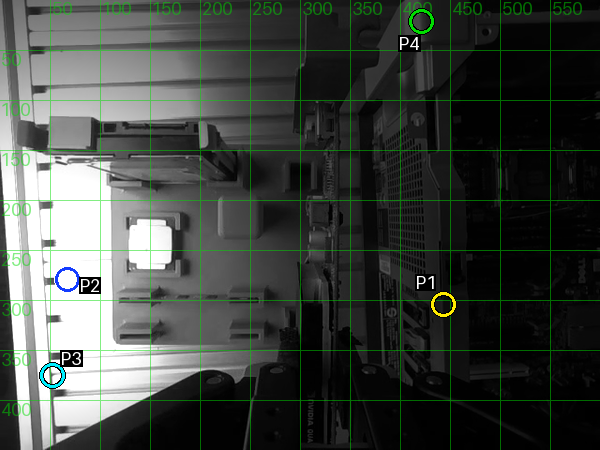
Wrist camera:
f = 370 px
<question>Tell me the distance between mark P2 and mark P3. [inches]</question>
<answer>4.2</answer>
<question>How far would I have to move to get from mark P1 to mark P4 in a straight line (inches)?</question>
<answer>6.9</answer>
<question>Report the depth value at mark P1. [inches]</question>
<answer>8.9</answer>
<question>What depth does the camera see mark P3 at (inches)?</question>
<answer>15.5</answer>
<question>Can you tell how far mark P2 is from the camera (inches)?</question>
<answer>15.3</answer>
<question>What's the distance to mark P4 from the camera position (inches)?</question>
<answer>8.8</answer>
